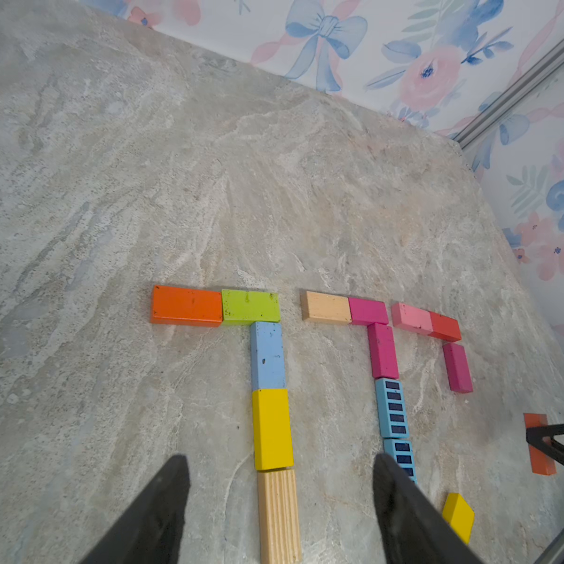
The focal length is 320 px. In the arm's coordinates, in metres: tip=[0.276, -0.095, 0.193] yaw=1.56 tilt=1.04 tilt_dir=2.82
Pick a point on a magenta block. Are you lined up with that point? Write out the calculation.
Magenta block: at (453, 351)
Going straight down, the gripper lands at: (169, 469)
Error right in the image: about 0.360 m
Error up in the image: about 0.134 m
Image right, in the arm's axes = (cos(yaw), sin(yaw)) = (cos(1.56), sin(1.56)) = (0.011, 1.000)
Image up, in the arm's axes = (-sin(yaw), cos(yaw)) = (-1.000, 0.011)
Move = error right * image right + error up * image up = 0.360 * (0.011, 1.000) + 0.134 * (-1.000, 0.011) = (-0.130, 0.361) m
Goal = tip + move = (0.276, -0.095) + (-0.130, 0.361) = (0.146, 0.266) m
Length of the move = sqrt((-0.130)^2 + 0.361^2) = 0.384 m
Lined up (within 0.02 m)? 0.384 >= 0.02, so no
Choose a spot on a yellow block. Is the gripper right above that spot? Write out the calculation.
Yellow block: at (268, 400)
Going straight down, the gripper lands at: (169, 469)
Error right in the image: about 0.074 m
Error up in the image: about 0.051 m
Image right, in the arm's axes = (cos(yaw), sin(yaw)) = (cos(1.56), sin(1.56)) = (0.011, 1.000)
Image up, in the arm's axes = (-sin(yaw), cos(yaw)) = (-1.000, 0.011)
Move = error right * image right + error up * image up = 0.074 * (0.011, 1.000) + 0.051 * (-1.000, 0.011) = (-0.050, 0.075) m
Goal = tip + move = (0.276, -0.095) + (-0.050, 0.075) = (0.226, -0.020) m
Length of the move = sqrt((-0.050)^2 + 0.075^2) = 0.090 m
Lined up (within 0.02 m)? 0.090 >= 0.02, so no
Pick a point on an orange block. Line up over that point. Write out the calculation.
Orange block: at (181, 306)
Going straight down, the gripper lands at: (169, 469)
Error right in the image: about -0.012 m (measured in the arm's xy plane; from this camera angle, the point appears right of the landing spot)
Error up in the image: about 0.119 m
Image right, in the arm's axes = (cos(yaw), sin(yaw)) = (cos(1.56), sin(1.56)) = (0.011, 1.000)
Image up, in the arm's axes = (-sin(yaw), cos(yaw)) = (-1.000, 0.011)
Move = error right * image right + error up * image up = -0.012 * (0.011, 1.000) + 0.119 * (-1.000, 0.011) = (-0.119, -0.011) m
Goal = tip + move = (0.276, -0.095) + (-0.119, -0.011) = (0.157, -0.106) m
Length of the move = sqrt((-0.119)^2 + (-0.011)^2) = 0.120 m
Already lined up (within 0.02 m)? 0.120 >= 0.02, so no
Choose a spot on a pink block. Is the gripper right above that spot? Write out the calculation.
Pink block: at (384, 365)
Going straight down, the gripper lands at: (169, 469)
Error right in the image: about 0.223 m
Error up in the image: about 0.098 m
Image right, in the arm's axes = (cos(yaw), sin(yaw)) = (cos(1.56), sin(1.56)) = (0.011, 1.000)
Image up, in the arm's axes = (-sin(yaw), cos(yaw)) = (-1.000, 0.011)
Move = error right * image right + error up * image up = 0.223 * (0.011, 1.000) + 0.098 * (-1.000, 0.011) = (-0.096, 0.224) m
Goal = tip + move = (0.276, -0.095) + (-0.096, 0.224) = (0.180, 0.129) m
Length of the move = sqrt((-0.096)^2 + 0.224^2) = 0.244 m
Lined up (within 0.02 m)? 0.244 >= 0.02, so no
